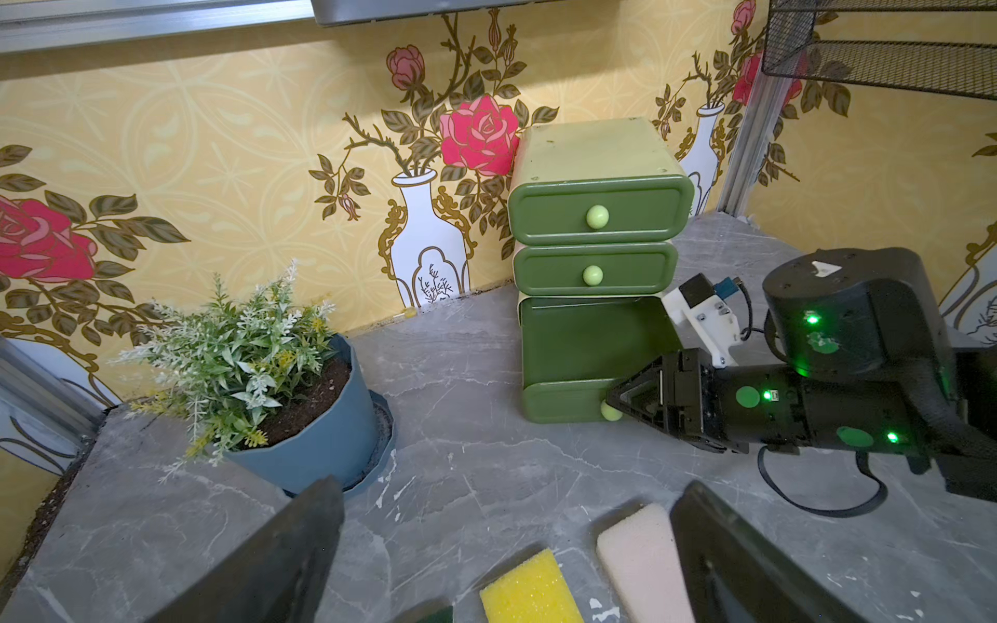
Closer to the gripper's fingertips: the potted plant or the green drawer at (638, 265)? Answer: potted plant
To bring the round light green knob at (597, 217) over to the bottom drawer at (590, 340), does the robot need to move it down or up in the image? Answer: down
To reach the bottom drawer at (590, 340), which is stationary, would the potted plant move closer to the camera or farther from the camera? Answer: farther
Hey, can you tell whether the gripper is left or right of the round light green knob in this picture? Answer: left
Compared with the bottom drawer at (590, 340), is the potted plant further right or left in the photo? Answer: left
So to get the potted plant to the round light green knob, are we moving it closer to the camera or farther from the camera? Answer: farther
